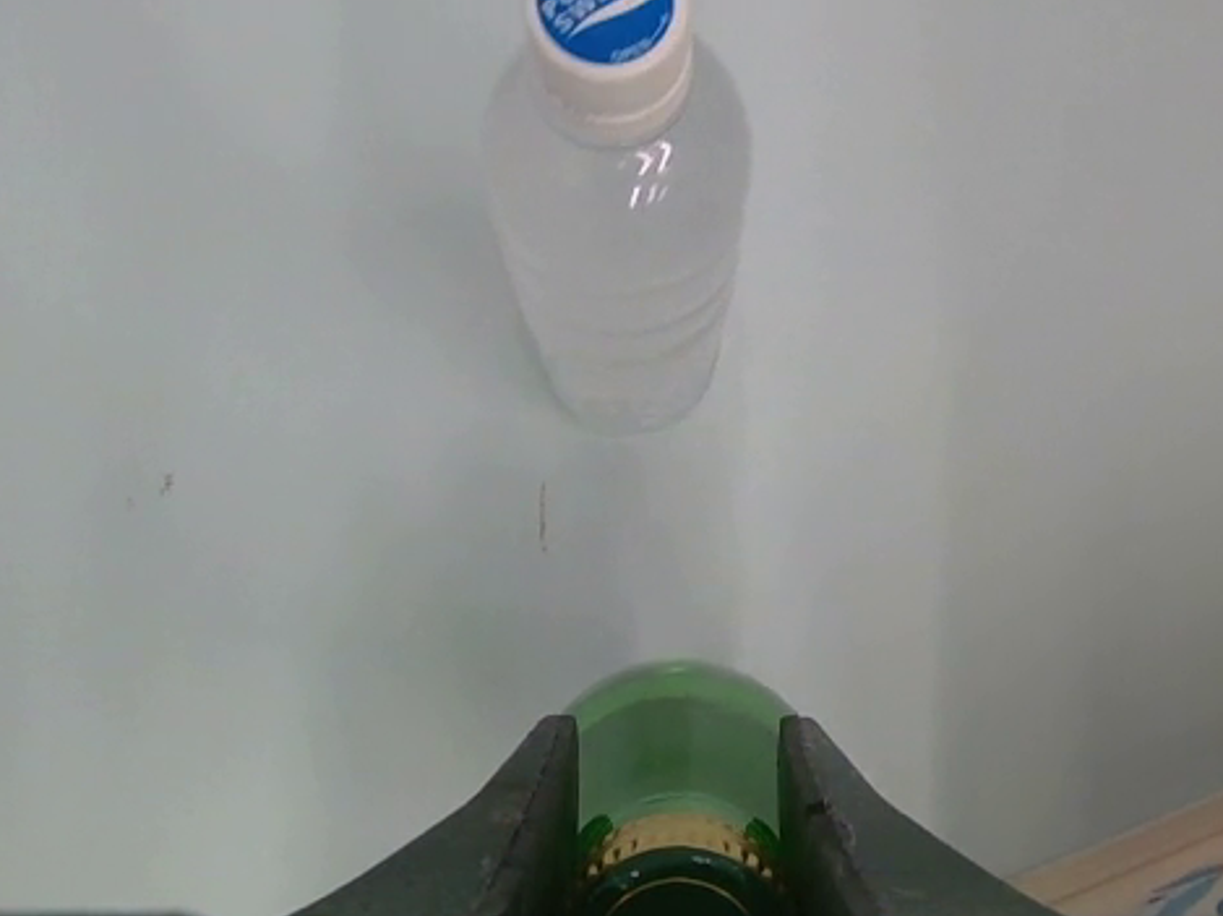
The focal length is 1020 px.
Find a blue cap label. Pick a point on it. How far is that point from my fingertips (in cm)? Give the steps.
Where the fingertips would meet: at (682, 735), depth ~ 14.9 cm
Blue cap label: at (601, 19), depth ~ 17.9 cm
Ahead = object depth - fingertip depth = 17.9 - 14.9 = 3.0 cm
Right of the fingertips ~ -1.5 cm
Down from the fingertips ~ -12.3 cm
Straight-line distance = sqrt(ahead**2 + right**2 + down**2) = sqrt(3.0**2 + (-1.5)**2 + (-12.3)**2) = 12.7 cm
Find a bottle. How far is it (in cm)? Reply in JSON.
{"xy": [614, 123], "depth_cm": 19.3}
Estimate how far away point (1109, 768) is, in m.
0.384
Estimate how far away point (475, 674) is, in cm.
37.4
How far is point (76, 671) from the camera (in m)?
0.368
